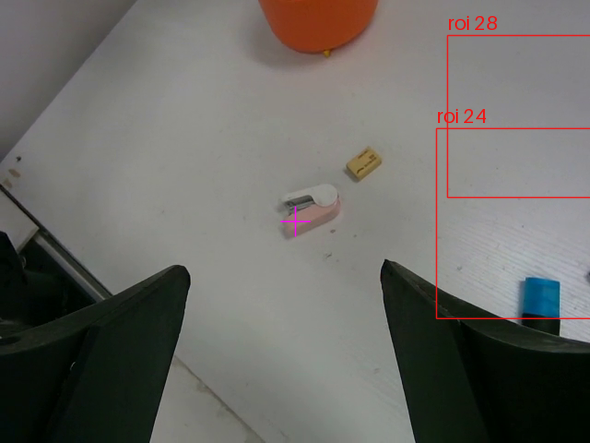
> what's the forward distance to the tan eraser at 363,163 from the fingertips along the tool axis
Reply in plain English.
Roughly 8.7 inches ahead of the tips.
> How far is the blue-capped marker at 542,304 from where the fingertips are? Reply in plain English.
The blue-capped marker at 542,304 is 10.4 inches away.
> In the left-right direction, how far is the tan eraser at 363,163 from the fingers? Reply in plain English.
Close to 3.1 inches right.
